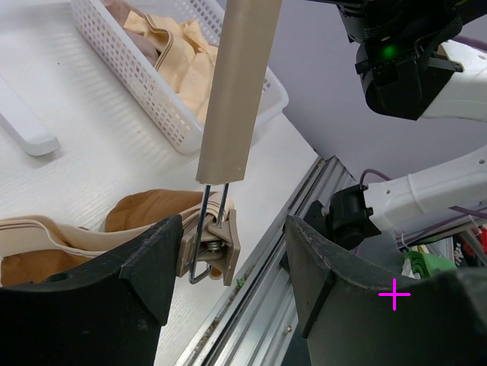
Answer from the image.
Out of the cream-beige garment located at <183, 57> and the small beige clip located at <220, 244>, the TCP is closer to the small beige clip.
